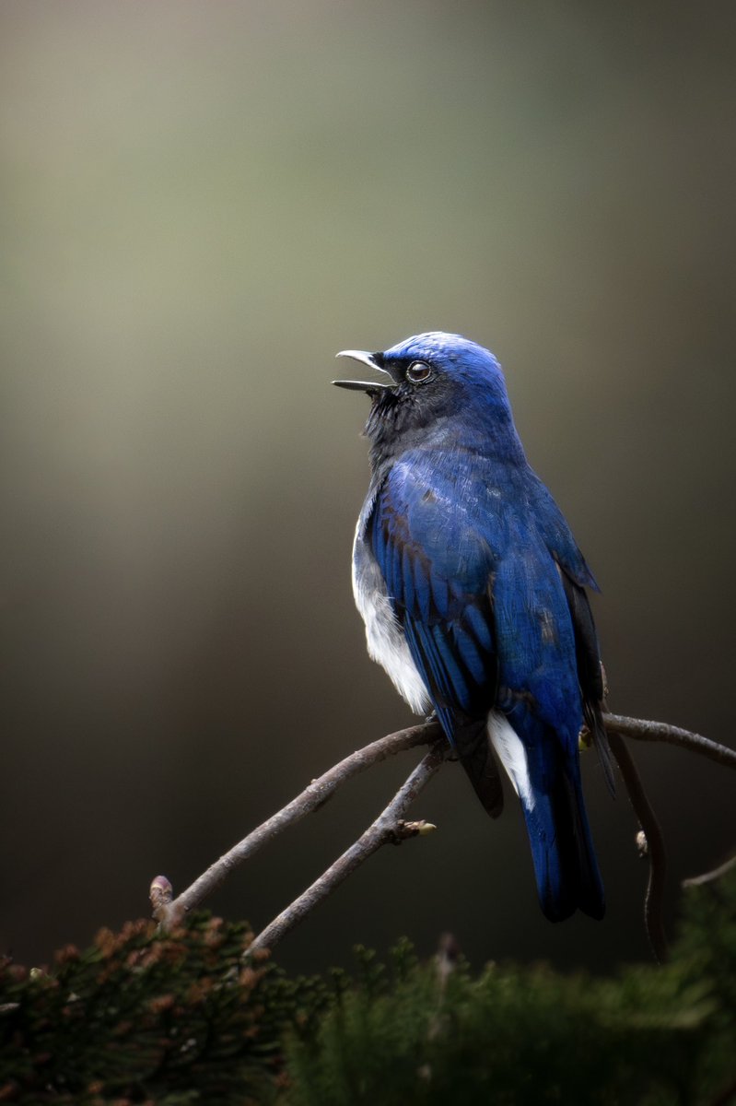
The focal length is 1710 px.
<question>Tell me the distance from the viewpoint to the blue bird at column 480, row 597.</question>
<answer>around 47.5 cm</answer>
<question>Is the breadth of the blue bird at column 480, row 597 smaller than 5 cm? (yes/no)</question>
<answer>no</answer>
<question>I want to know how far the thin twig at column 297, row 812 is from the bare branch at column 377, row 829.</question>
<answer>around 2.6 cm</answer>
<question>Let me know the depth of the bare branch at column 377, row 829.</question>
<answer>around 36.7 cm</answer>
